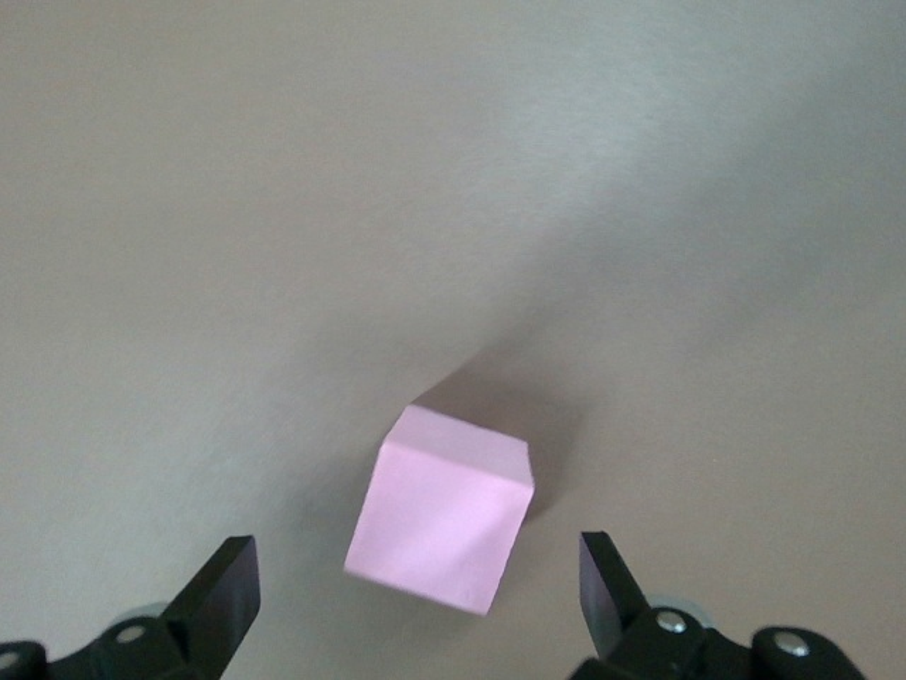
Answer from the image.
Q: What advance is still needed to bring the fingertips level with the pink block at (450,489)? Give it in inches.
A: 2.0
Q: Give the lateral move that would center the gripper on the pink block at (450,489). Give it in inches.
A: 0.4 to the right
